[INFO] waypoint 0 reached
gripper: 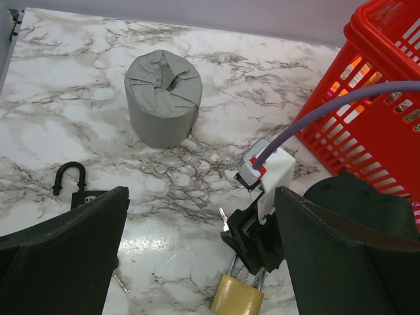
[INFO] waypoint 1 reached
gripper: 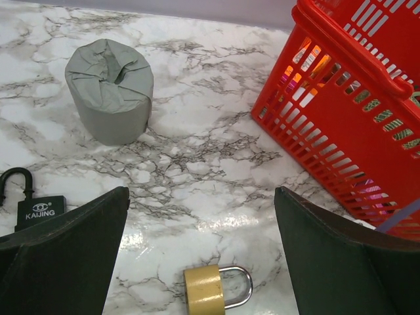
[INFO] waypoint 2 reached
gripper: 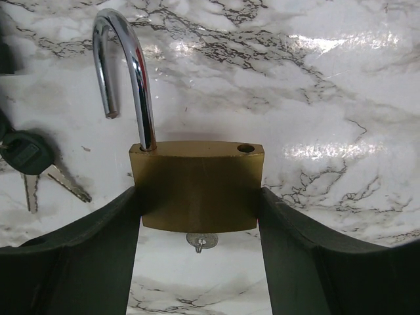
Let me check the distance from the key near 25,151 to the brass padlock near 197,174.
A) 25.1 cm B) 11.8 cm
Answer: B)
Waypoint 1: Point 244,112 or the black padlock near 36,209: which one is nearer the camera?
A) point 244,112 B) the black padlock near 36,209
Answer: B)
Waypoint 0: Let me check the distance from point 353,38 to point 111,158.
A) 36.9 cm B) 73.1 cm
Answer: A)
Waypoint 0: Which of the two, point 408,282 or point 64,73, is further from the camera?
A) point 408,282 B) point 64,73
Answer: B)
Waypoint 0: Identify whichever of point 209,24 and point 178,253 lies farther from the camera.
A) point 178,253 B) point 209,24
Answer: B)
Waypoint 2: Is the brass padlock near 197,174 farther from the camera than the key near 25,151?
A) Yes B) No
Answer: B)
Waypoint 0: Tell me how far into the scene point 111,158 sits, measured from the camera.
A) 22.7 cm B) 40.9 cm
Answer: B)
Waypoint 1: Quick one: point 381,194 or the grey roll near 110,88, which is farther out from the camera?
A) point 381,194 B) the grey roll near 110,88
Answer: A)
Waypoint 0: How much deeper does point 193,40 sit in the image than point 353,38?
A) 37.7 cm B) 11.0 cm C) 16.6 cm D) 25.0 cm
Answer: D)
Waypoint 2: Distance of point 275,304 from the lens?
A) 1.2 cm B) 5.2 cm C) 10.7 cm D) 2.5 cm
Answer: C)
